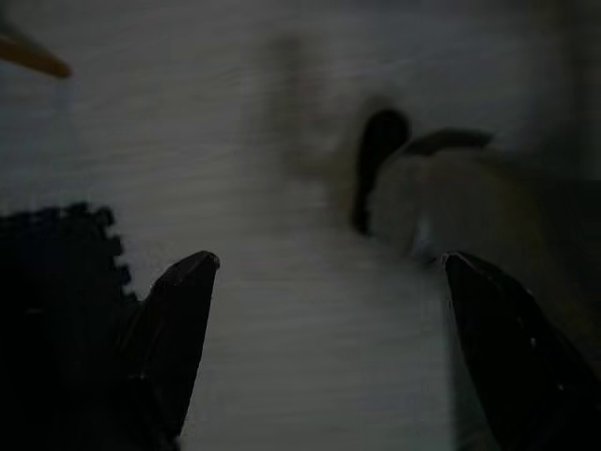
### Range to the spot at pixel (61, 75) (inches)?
22.0in

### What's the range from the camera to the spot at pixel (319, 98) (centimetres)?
54.6cm

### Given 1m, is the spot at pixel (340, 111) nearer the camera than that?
yes

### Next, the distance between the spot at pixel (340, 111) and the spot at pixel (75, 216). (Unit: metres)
0.440m

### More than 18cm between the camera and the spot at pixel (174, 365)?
no

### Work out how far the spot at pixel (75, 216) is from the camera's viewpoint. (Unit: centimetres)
60.2cm

